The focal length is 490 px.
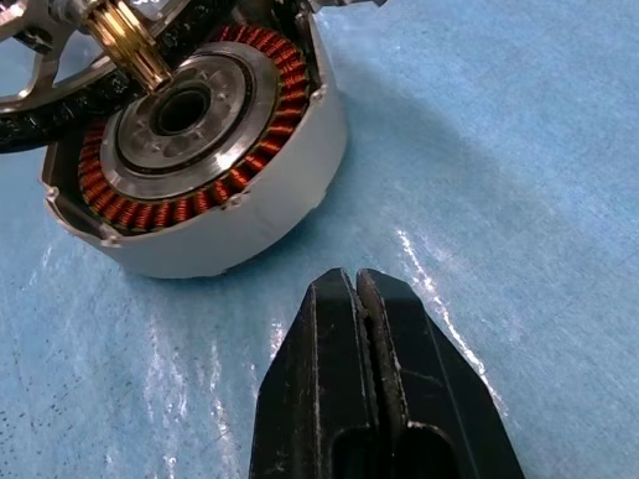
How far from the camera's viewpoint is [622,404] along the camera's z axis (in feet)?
0.363

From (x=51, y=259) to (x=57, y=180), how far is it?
0.046 meters

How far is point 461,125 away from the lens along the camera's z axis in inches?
5.91

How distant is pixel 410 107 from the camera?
157mm

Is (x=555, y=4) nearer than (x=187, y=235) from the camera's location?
No

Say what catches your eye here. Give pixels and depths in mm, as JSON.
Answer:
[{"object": "motor housing", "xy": [216, 229], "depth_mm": 125}]

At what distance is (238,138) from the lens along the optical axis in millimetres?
125

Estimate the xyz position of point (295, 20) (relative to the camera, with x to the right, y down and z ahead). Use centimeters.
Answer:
(-0.7, -5.9, 13.2)

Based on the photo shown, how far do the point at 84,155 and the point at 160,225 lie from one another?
3.9cm

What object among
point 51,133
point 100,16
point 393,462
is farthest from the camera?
point 51,133

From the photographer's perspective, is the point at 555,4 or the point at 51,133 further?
the point at 555,4

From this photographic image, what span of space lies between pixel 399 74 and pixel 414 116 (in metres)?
0.019

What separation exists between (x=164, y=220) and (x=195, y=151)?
0.020 metres

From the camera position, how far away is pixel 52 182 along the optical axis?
0.435ft

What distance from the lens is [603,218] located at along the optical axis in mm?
129

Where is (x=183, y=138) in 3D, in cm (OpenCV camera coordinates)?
(-3.7, -2.7, 13.0)

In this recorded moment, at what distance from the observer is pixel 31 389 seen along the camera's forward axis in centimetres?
14.8

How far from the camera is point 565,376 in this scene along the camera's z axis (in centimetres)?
11.5
